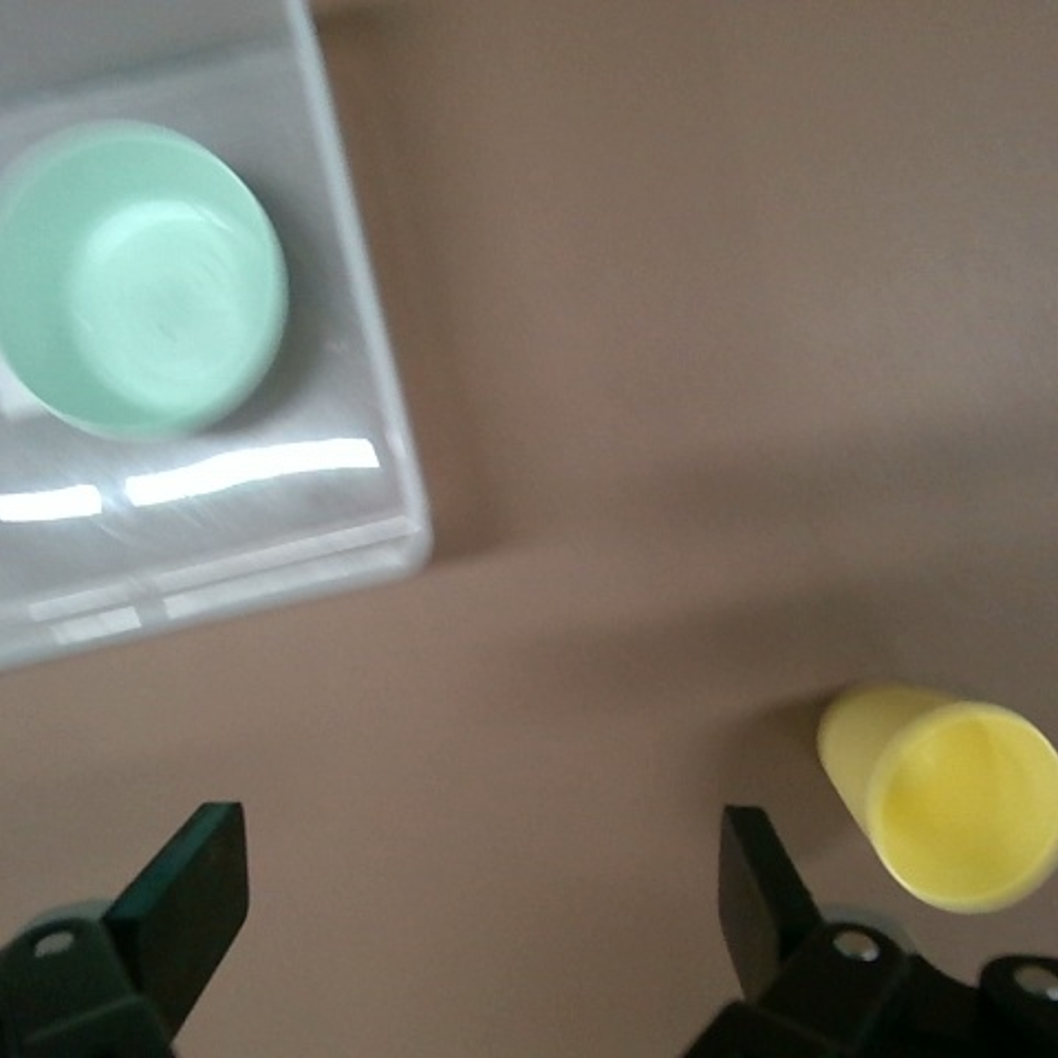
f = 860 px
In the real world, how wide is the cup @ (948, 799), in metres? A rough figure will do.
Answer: 0.07 m
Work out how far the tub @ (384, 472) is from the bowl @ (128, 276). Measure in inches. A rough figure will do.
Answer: 6 in
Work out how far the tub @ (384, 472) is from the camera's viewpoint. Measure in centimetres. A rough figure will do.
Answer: 39 cm
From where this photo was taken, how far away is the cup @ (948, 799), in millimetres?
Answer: 365 mm
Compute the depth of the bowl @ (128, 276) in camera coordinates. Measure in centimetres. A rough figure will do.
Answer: 38 cm
